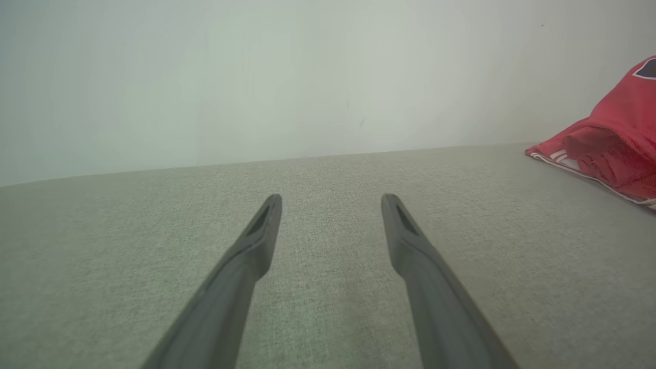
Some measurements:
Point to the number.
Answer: not in view
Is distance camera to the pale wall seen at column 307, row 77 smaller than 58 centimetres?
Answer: yes
